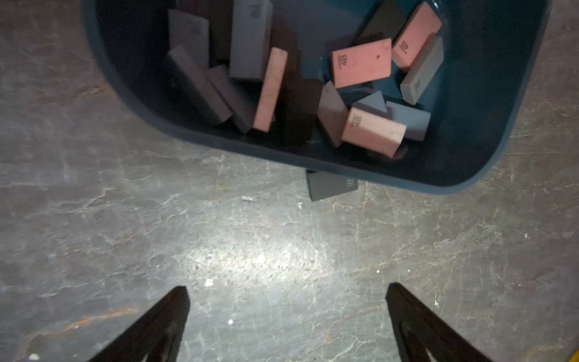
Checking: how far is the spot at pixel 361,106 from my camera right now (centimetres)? 16.6 cm
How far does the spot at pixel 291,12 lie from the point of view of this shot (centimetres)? 15.6 cm
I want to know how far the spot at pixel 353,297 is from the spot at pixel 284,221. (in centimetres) 11.2 cm
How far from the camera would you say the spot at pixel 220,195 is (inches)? 6.7 in
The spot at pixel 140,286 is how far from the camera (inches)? 6.7 in
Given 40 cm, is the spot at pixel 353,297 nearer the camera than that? yes
